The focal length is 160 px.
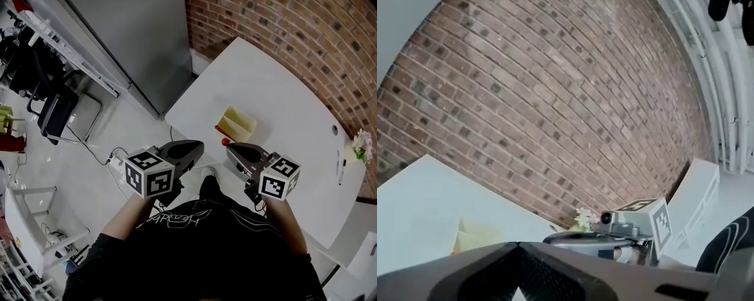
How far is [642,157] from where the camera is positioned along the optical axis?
3.648 ft

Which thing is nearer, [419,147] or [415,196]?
[415,196]

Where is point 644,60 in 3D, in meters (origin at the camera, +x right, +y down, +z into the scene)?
(0.533, -0.575, 0.960)

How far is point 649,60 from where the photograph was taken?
984 mm

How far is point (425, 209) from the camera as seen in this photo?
0.27 metres

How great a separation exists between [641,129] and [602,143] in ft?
1.12

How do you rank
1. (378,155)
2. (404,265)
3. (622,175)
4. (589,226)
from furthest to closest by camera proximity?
(622,175), (589,226), (378,155), (404,265)

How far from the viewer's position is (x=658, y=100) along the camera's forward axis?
3.550ft

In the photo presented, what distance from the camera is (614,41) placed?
2.706 ft

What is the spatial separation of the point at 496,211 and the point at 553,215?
1.358 ft

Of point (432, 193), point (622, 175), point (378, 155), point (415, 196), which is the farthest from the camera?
point (622, 175)

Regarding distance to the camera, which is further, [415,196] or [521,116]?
[521,116]

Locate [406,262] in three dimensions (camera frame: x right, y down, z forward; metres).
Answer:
(-0.256, 0.193, 0.137)

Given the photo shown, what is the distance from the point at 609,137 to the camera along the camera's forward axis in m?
0.93

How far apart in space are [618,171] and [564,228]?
49.4 centimetres

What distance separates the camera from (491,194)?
0.64 meters

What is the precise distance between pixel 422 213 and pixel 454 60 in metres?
0.59

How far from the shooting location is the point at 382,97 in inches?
14.07

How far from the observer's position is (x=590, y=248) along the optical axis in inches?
6.18

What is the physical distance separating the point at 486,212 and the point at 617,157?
0.81 metres

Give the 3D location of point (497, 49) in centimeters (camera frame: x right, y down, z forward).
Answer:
(-25.9, -43.9, 56.4)

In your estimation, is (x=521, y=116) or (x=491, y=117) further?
(x=521, y=116)

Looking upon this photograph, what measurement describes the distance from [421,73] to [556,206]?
0.95 meters
